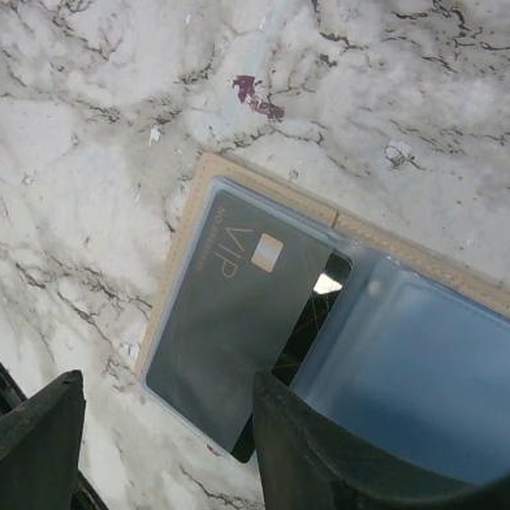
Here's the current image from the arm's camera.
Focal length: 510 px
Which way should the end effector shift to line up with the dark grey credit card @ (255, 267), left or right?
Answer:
Right
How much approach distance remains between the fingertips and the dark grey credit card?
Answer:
Around 0.042 m
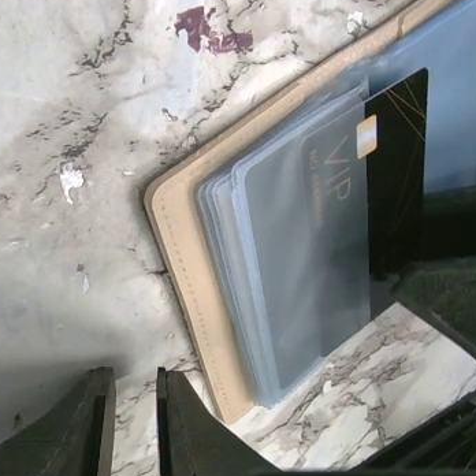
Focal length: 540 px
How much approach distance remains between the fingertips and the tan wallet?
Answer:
Around 0.029 m
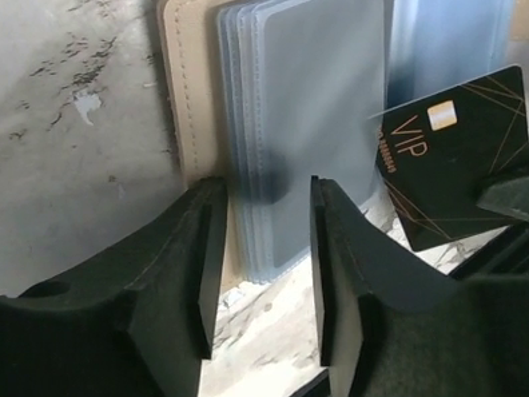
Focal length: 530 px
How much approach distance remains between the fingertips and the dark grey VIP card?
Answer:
Around 0.032 m
